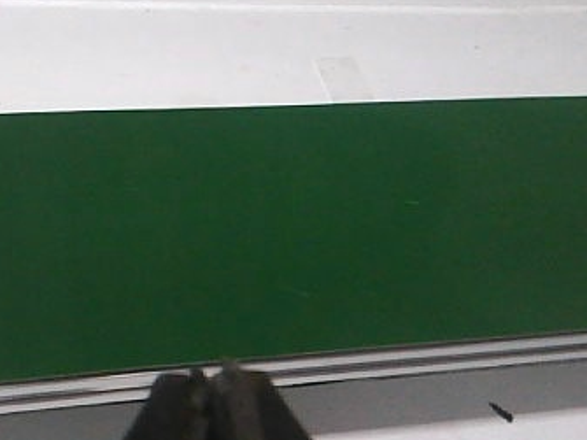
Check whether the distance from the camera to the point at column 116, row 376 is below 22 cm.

nope

